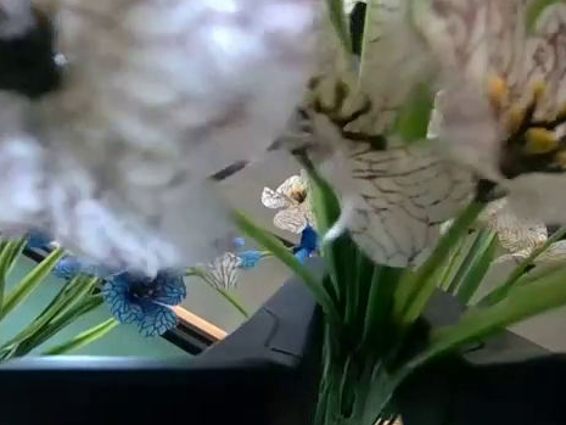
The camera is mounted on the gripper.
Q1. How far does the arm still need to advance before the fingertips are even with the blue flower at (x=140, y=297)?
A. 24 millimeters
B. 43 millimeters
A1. A. 24 millimeters

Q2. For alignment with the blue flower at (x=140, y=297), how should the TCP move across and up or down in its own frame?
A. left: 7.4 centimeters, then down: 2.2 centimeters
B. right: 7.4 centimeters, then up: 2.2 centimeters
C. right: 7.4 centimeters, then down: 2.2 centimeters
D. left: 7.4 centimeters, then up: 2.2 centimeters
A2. A. left: 7.4 centimeters, then down: 2.2 centimeters

